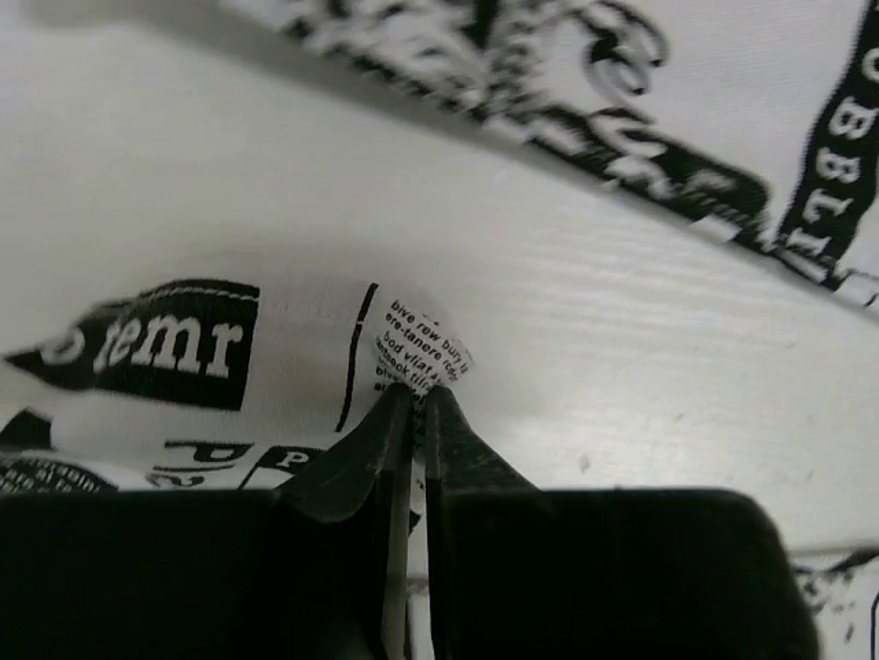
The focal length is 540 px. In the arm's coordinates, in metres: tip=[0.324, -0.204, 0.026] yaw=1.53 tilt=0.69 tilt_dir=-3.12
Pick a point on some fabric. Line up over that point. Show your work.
Fabric: pixel (731, 113)
Spot straight below the gripper: (425, 387)
Gap right in the picture ≈ 0.080 m
Gap up in the picture ≈ 0.073 m
Picture right, in the arm's axes = (cos(yaw), sin(yaw)) = (cos(1.53), sin(1.53)) = (0.041, 0.999)
Picture up, in the arm's axes = (-sin(yaw), cos(yaw)) = (-0.999, 0.041)
Move = gap right * picture right + gap up * picture up = 0.080 * (0.041, 0.999) + 0.073 * (-0.999, 0.041) = (-0.070, 0.083) m
Goal = tip + move = (0.324, -0.204) + (-0.070, 0.083) = (0.254, -0.121) m
Length of the move = sqrt((-0.070)^2 + 0.083^2) = 0.109 m
Lined up to begin with (within 0.02 m)? 0.109 >= 0.02, so no
